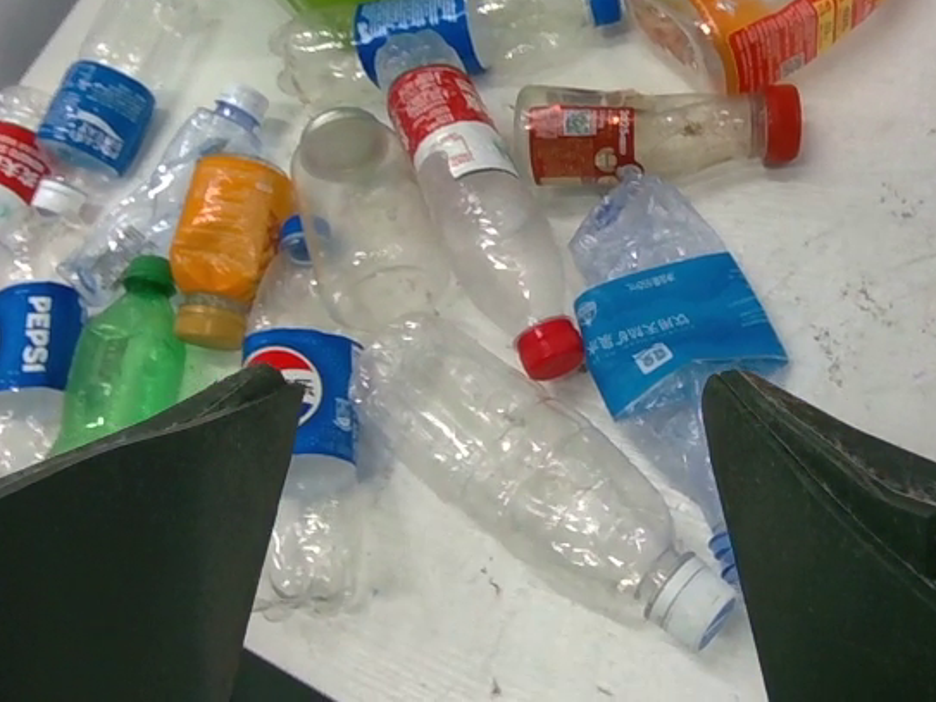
### If this shot were printed on clear film and looked at from the back, would the orange bottle at [240, 192] appear on the left or right of the blue cap at [605, 2]?
Right.

### If you cut the photo vertically between the orange bottle at [240, 192] and the blue cap at [605, 2], would the blue cap at [605, 2] be on the right-hand piece?
Yes.

